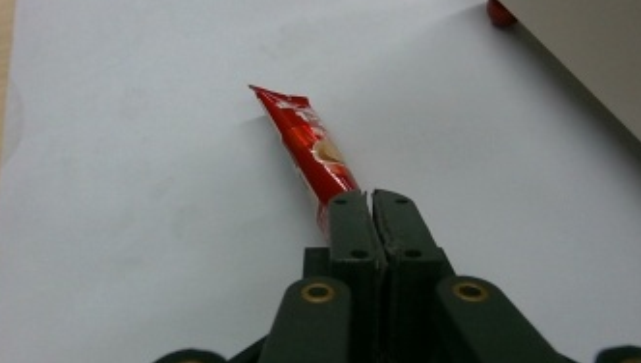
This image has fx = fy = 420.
[INFO] 3D distance between point column 155, row 251 and the red stick packet @ column 307, row 143: 6 cm.
[INFO] 3D distance between the beige tub @ column 638, row 70 and point column 124, row 55: 20 cm.
[INFO] 3D distance between point column 448, row 138 and point column 4, row 83: 22 cm.
